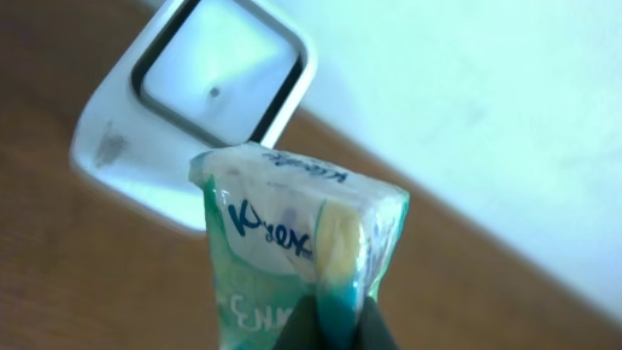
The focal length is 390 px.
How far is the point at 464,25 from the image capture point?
0.258m

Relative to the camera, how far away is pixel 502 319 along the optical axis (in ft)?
1.153

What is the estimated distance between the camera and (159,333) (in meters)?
0.218

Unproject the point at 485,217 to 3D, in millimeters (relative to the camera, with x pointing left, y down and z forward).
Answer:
(-179, 44, 390)

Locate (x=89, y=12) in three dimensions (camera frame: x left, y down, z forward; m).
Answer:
(0.144, -0.106, 0.263)

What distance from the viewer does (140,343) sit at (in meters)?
0.212

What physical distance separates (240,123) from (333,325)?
0.150m

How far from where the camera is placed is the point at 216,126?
0.674ft

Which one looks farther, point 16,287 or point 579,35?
point 579,35

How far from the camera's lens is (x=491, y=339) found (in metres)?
0.336

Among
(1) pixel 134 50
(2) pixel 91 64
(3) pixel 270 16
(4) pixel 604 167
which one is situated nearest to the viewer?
(1) pixel 134 50

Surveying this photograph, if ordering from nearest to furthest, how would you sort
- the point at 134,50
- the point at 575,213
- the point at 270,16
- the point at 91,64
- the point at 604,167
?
1. the point at 134,50
2. the point at 270,16
3. the point at 91,64
4. the point at 604,167
5. the point at 575,213

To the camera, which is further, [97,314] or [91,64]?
[91,64]

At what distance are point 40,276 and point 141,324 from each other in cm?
5.4

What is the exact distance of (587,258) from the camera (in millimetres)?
430

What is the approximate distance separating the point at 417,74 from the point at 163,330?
24.8cm

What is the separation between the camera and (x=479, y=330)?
33.3 cm

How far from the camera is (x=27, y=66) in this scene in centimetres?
23.3

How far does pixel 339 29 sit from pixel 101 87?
170mm

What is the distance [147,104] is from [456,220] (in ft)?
0.949

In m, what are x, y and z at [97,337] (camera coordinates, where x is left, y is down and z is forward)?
(0.108, 0.082, 0.204)

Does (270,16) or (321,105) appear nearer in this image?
(270,16)

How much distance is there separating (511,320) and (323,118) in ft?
0.848
